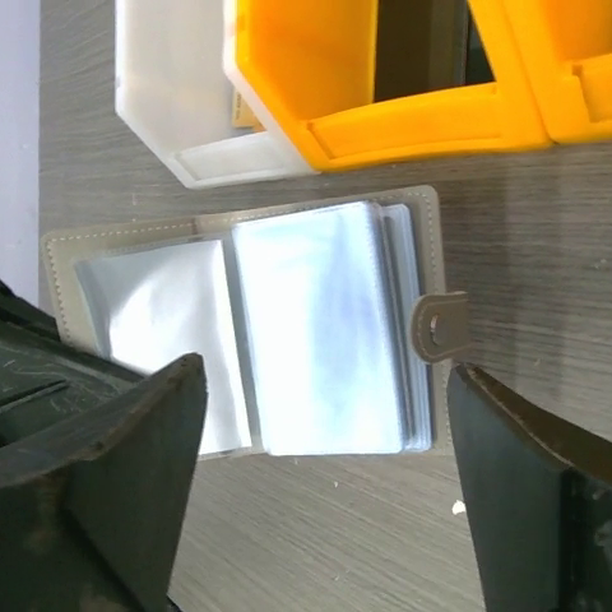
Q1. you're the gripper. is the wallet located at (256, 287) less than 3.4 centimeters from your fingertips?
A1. Nope

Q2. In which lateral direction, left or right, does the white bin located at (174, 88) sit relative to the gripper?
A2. Left

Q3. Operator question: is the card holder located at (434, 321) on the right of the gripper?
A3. Yep

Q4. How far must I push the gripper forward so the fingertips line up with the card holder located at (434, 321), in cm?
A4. Roughly 3.3 centimeters

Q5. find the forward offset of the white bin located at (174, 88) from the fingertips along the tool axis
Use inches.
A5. Roughly 9.3 inches

